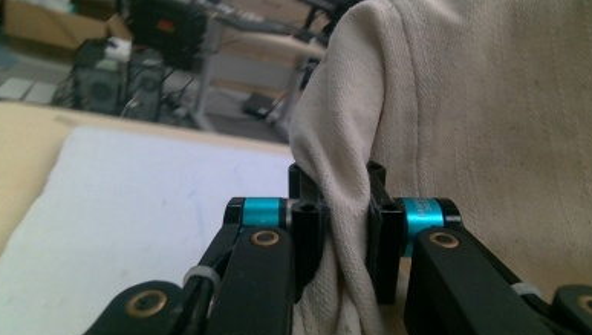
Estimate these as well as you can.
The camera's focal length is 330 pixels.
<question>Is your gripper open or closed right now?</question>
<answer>My gripper is closed, with a fold of beige cloth pinched between its fingers.</answer>
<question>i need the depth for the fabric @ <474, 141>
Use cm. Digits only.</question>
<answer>12.8</answer>
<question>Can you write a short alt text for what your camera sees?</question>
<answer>A robot gripper and a beige cloth above a table with a white sheet, with a cluttered room behind.</answer>
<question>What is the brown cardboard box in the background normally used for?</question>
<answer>It is normally used for packing, storing or shipping things.</answer>
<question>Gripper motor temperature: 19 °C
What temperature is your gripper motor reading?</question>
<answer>19 °C</answer>
